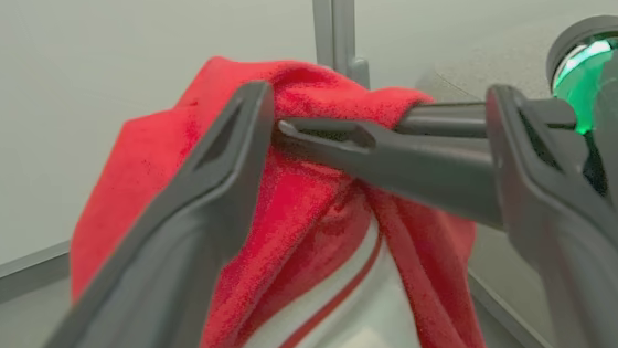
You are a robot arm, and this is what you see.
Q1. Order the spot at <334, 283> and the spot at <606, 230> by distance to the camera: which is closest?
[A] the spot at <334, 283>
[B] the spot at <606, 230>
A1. B

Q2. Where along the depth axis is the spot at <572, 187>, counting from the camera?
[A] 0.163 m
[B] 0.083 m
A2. B

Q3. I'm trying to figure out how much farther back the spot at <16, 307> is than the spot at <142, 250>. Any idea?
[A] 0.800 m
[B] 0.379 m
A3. A

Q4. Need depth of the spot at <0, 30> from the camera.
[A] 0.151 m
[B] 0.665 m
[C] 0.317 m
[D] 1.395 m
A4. B

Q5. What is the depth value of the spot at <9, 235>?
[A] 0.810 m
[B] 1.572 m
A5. A

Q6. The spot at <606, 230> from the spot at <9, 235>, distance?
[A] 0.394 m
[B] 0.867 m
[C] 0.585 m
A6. B

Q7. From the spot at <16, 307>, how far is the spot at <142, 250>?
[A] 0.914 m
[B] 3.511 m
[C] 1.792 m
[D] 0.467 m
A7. A

